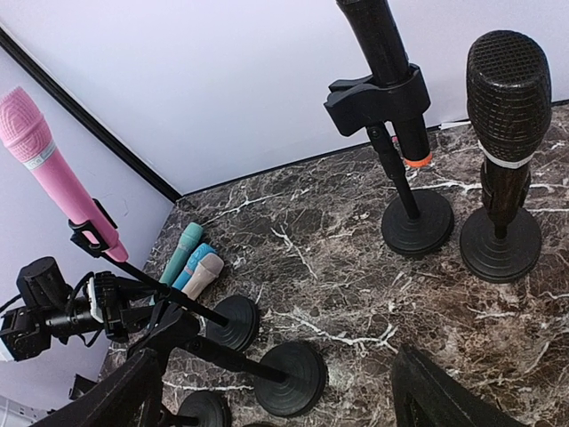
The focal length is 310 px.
Q1. If a tool must reach the black microphone at (508, 79) from the side facing the pink microphone at (24, 129), is that left or right, from the camera's view?
a. left
b. right
A1. a.

Q2. Would a coin placed midway between the pink microphone at (24, 129) and the black microphone at (508, 79) be on the left of the black microphone at (508, 79) in the photo?
a. no
b. yes
A2. b.

